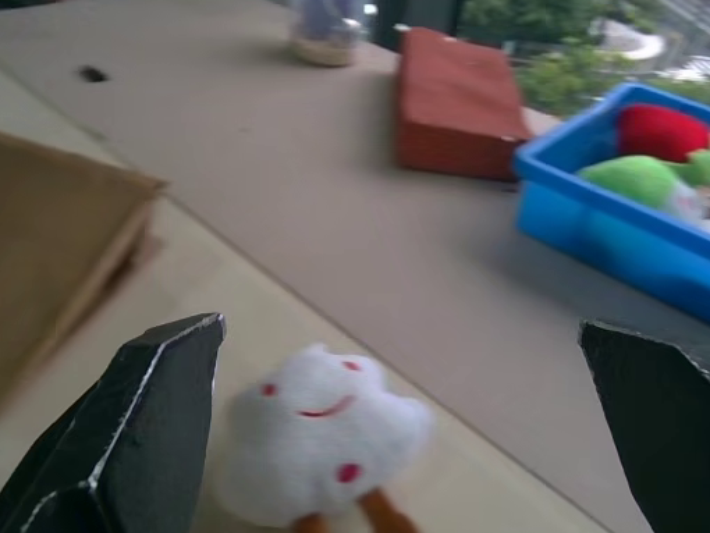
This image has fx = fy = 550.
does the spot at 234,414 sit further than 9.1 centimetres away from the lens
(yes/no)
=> yes
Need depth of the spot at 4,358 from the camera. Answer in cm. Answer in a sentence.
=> From the lens, the spot at 4,358 is about 24.5 centimetres away.
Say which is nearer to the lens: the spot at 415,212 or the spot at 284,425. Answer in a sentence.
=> Comparing how far the spot at 415,212 and the spot at 284,425 are from the camera, the nearer is the spot at 284,425.
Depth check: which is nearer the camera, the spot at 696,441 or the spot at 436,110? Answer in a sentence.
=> Between the spot at 436,110 and the spot at 696,441, the nearer to the camera turns out to be the spot at 696,441.
